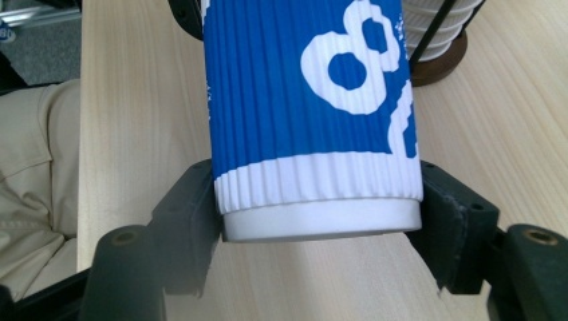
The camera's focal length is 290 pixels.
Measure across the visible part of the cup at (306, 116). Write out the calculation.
Physical size ≈ 5.3 cm
Edges: (211, 123), (411, 109)
Apparent size = √((411 − 211)² + (123 − 109)²) = 200 px
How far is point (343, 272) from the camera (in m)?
0.186
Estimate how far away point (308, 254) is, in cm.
19.0
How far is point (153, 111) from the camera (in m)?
0.230
